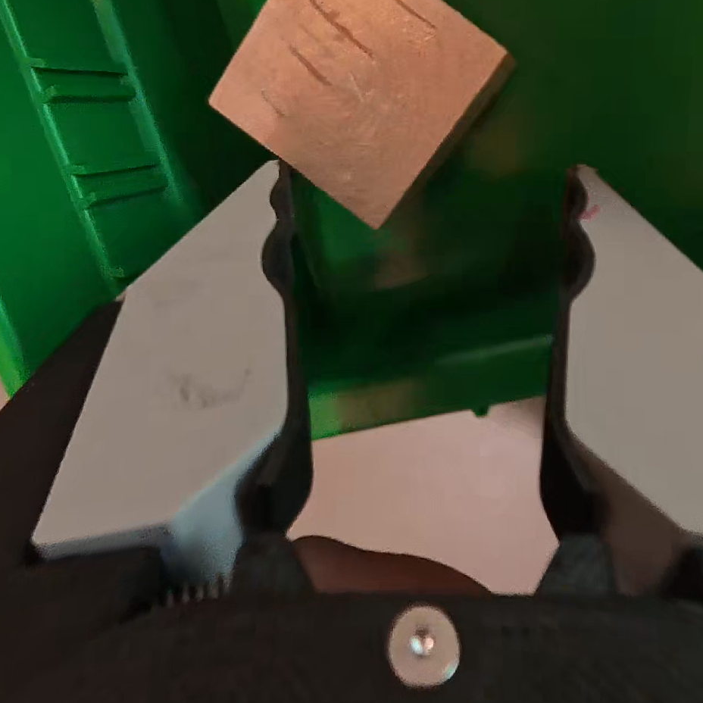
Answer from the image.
Taking depth into account, the surface at (202, 176) and the surface at (277, 124) are 39 mm apart.
Relative to the camera, the surface at (145, 144) sits at a depth of 149 mm.
The Euclidean distance from the surface at (145, 144) to the surface at (215, 523) measures 109 mm.
The surface at (372, 563) appears at a camera distance of 140 mm.
Depth comparison of the surface at (202, 176) and the surface at (215, 523): the farther is the surface at (202, 176).
Between the surface at (277, 124) and the surface at (251, 485), the one more in the foreground is the surface at (251, 485).
As the crow flies, the surface at (372, 563) to the surface at (251, 485) is 72 mm.
